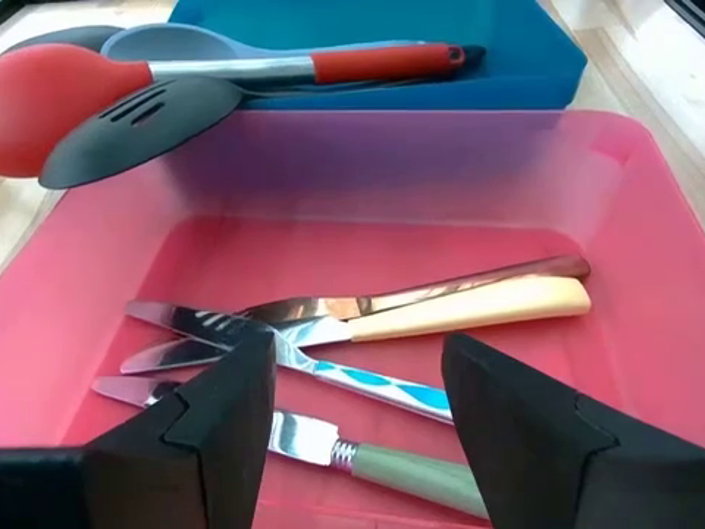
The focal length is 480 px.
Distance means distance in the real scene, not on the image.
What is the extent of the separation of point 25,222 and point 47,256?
135 mm

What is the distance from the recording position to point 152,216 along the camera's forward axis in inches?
10.57

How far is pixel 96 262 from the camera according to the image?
22.4 centimetres

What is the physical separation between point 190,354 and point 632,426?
192 mm

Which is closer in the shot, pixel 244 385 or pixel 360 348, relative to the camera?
pixel 244 385

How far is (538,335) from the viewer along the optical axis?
226 mm

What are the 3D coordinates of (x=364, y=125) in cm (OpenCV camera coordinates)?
(0.6, -7.2, 24.7)

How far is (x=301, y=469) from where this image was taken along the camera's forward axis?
0.617 feet

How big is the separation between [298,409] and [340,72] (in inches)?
7.76

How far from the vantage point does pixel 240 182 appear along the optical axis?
0.907ft

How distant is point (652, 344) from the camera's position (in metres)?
0.195

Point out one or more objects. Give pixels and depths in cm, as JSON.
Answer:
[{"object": "black slotted spatula", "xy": [143, 125], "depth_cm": 20.5}, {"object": "red spoon", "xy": [34, 96], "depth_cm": 23.2}, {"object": "grey spoon", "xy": [174, 41], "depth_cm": 26.5}]

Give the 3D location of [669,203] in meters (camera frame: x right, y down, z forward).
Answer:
(0.124, -0.024, 0.195)

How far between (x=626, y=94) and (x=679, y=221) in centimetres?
22.0

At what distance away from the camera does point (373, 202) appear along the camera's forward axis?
0.277m

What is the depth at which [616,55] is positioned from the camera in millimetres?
405

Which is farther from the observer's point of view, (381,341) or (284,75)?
(284,75)

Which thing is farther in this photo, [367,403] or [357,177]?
[357,177]
